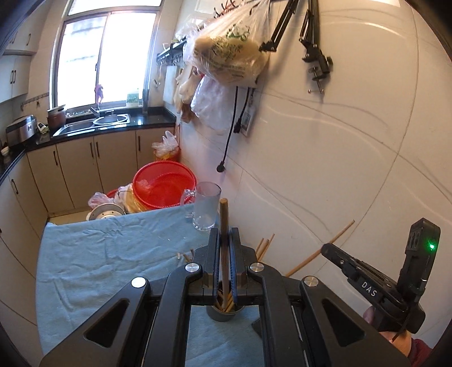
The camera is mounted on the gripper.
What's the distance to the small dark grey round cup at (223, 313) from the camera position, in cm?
27.7

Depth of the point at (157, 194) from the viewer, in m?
0.923

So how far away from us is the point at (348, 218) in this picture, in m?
0.336

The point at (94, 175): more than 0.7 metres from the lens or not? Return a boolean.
True

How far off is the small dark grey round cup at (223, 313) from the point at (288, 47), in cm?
69.8

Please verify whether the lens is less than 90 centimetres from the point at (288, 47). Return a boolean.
True

